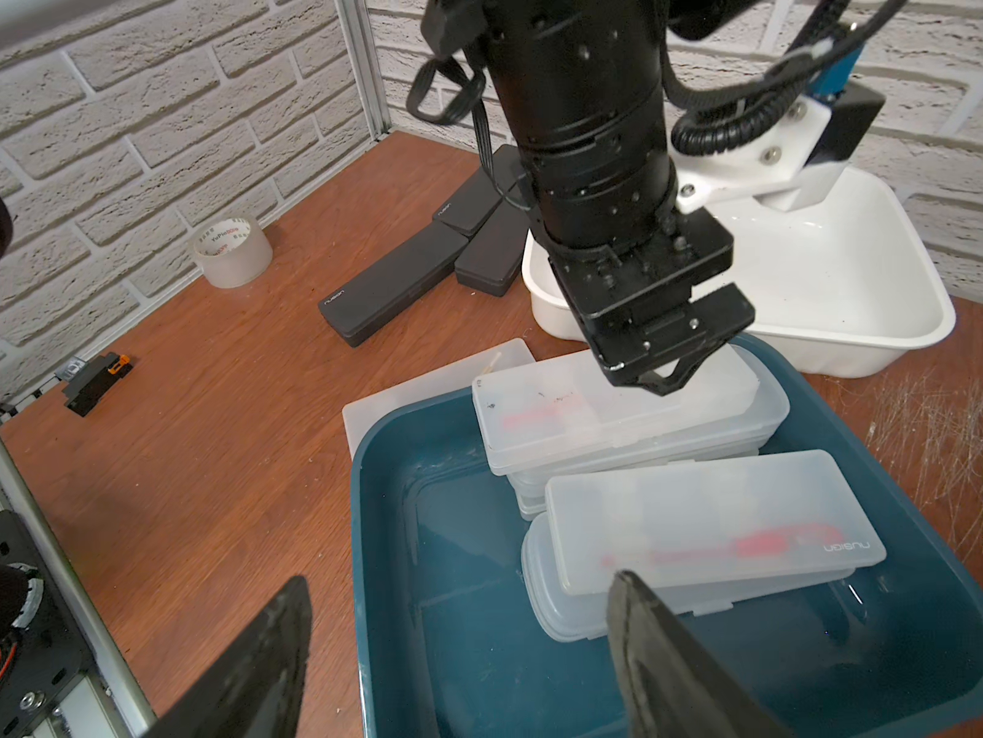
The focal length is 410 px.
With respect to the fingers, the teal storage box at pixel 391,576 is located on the left.
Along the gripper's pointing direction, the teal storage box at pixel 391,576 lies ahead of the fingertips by 150 mm.
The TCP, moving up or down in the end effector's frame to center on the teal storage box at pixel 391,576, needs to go 187 mm down.
